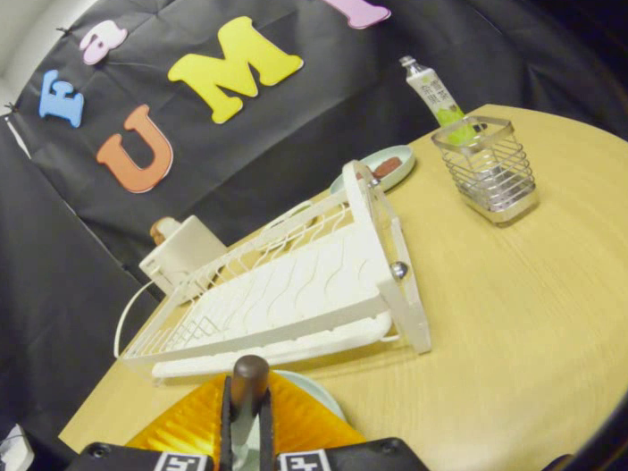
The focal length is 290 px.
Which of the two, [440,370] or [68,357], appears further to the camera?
[68,357]

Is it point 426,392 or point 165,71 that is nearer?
point 426,392

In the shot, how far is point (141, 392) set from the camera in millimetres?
392

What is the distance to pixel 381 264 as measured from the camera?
6.64 inches

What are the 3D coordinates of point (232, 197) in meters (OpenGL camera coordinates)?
(-0.248, 0.140, -0.866)

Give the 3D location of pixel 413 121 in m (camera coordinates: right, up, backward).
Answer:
(0.303, 0.370, -0.731)

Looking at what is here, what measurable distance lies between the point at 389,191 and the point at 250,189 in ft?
1.49

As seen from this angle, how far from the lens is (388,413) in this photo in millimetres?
174

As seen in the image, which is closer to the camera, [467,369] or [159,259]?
[467,369]

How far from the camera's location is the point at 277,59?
2.201 feet

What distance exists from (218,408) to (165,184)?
3.049 ft

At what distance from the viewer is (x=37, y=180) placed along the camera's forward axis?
2.391 feet

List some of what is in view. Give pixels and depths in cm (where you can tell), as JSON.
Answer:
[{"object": "wire basket", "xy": [491, 175]}, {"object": "tube", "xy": [431, 92], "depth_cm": 41.5}, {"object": "white dish rack", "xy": [291, 296]}, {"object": "bare wooden table", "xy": [541, 323]}, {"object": "pale plate", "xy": [325, 392]}, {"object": "white box", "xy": [184, 251], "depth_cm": 61.4}]

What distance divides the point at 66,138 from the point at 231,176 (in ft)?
2.41

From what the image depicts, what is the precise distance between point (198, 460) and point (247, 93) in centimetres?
87.6

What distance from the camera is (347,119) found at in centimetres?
74.4

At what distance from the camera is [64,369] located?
61.9cm

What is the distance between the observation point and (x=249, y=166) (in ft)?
2.69
